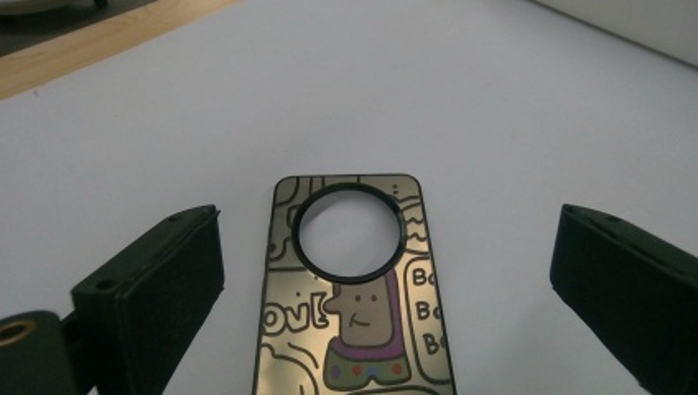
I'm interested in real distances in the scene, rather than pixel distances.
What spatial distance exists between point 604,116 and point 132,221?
301 mm

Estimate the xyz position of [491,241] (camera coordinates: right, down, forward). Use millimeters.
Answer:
(74, 22, 185)

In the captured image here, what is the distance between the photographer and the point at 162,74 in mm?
261

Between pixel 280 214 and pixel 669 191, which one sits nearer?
pixel 280 214

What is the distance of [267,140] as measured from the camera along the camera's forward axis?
224 millimetres

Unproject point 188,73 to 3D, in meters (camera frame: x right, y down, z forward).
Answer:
(-0.119, -0.092, 0.263)

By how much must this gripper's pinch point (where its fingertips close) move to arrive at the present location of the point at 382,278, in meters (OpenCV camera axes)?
(0.006, 0.029, 0.048)

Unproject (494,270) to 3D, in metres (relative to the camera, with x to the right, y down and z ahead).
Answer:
(0.072, 0.036, 0.176)

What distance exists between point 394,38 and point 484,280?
20.7 cm

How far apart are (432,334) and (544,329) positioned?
0.180 ft

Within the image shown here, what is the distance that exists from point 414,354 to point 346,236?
0.067 metres

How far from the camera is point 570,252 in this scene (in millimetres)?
75

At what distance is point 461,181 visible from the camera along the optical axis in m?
0.207

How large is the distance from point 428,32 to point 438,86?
0.229 ft

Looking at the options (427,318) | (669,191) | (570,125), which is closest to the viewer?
(427,318)

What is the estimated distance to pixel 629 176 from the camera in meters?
0.210

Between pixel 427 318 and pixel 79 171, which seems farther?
pixel 79 171

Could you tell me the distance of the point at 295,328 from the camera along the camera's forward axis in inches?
5.86

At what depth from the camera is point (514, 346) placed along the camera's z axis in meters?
0.156

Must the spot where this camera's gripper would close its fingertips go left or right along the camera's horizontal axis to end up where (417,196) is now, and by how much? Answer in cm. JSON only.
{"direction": "right", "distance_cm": 2.6}

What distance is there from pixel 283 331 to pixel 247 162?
0.107 m

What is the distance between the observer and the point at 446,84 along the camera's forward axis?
25.6cm

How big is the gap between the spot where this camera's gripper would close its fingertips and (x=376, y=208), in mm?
83

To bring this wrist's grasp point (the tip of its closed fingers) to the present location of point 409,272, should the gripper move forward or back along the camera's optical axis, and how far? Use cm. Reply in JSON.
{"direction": "forward", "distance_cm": 5.0}

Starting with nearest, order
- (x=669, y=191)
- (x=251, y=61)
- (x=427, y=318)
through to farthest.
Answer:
1. (x=427, y=318)
2. (x=669, y=191)
3. (x=251, y=61)

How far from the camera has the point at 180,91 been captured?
25.1 centimetres

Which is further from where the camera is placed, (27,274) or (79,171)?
(79,171)
